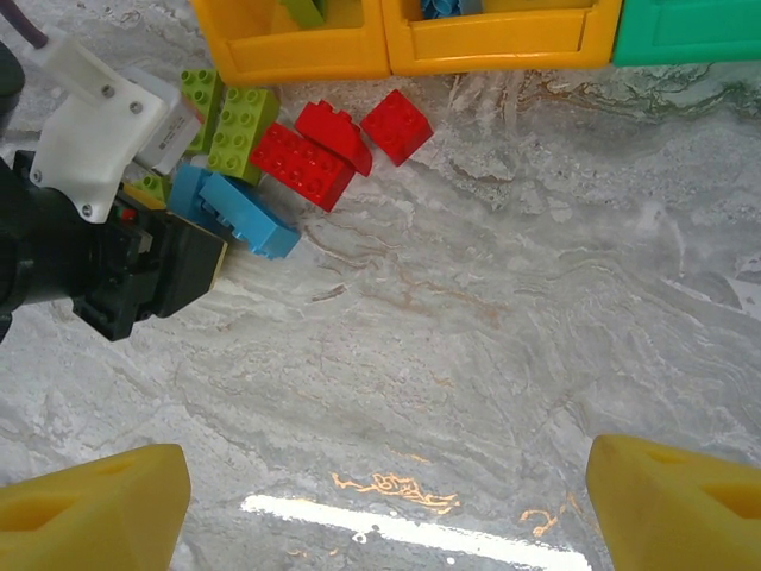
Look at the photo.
longest extent of the light blue lego @ (226, 196) = 3 inches
the light blue lego @ (226, 196) measured width = 1 inch
more distant of the green container @ (659, 30) / the light blue lego @ (226, 196) = The light blue lego
